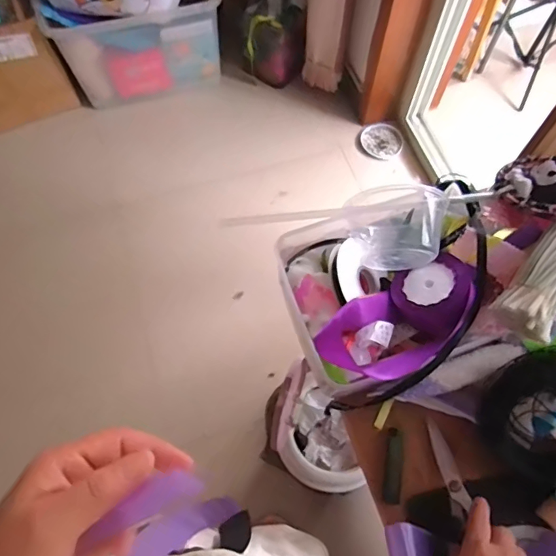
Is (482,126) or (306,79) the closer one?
(306,79)

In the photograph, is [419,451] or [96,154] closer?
[419,451]

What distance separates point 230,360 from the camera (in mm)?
1213

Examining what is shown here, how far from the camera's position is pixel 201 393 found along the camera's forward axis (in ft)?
3.90

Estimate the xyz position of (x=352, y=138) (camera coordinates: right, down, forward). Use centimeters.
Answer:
(25.9, -48.2, 159.2)

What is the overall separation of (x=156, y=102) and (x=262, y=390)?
1124mm

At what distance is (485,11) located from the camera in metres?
1.43

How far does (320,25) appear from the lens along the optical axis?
142.2 cm

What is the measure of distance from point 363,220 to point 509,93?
5.038ft

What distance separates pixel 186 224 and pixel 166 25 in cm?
66.2

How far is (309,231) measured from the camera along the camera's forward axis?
54.4 centimetres

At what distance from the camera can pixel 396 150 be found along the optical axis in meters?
1.56

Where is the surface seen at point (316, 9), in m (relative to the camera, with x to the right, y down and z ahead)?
(0.113, -0.794, 1.372)

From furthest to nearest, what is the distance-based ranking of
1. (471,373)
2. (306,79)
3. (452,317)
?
(306,79) → (471,373) → (452,317)

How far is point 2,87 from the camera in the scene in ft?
4.85

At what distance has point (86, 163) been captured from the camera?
5.614 ft

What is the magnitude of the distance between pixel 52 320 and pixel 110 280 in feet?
0.87

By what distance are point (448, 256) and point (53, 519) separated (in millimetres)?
450

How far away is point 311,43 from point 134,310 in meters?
1.14

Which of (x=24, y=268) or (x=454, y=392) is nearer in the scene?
(x=454, y=392)

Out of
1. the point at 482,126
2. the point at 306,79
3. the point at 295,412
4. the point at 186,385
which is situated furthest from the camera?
the point at 482,126

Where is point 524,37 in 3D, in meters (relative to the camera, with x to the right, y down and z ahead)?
(0.899, -0.876, 1.690)

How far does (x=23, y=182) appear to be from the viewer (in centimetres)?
168.0
